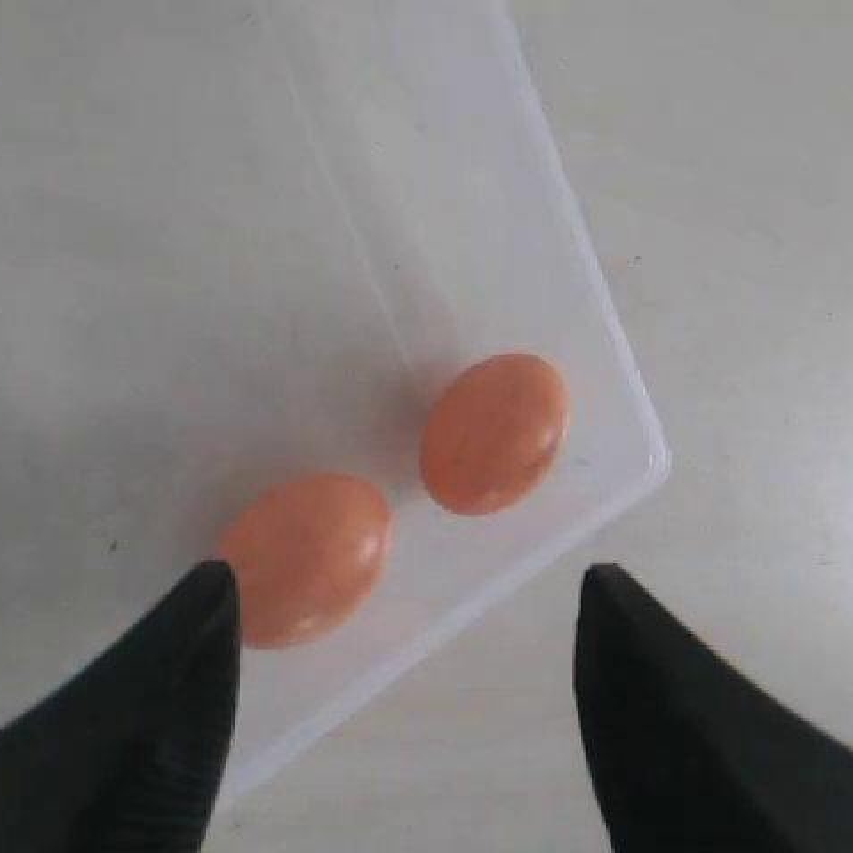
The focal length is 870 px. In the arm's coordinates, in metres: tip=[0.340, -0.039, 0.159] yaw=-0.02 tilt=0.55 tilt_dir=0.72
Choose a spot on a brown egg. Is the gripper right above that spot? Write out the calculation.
Brown egg: pixel (304, 550)
Where the gripper would land: (188, 491)
Offset right in the image: about 0.024 m
Offset up in the image: about -0.013 m
Image right, in the arm's axes = (cos(yaw), sin(yaw)) = (cos(-0.02), sin(-0.02)) = (1.000, -0.020)
Image up, in the arm's axes = (-sin(yaw), cos(yaw)) = (0.020, 1.000)
Move = offset right * image right + offset up * image up = 0.024 * (1.000, -0.020) + (-0.013) * (0.020, 1.000) = (0.024, -0.013) m
New position = tip + move = (0.340, -0.039) + (0.024, -0.013) = (0.364, -0.052) m
Length of the move = sqrt(0.024^2 + (-0.013)^2) = 0.027 m
Lined up (within 0.02 m)? 0.027 >= 0.02, so no
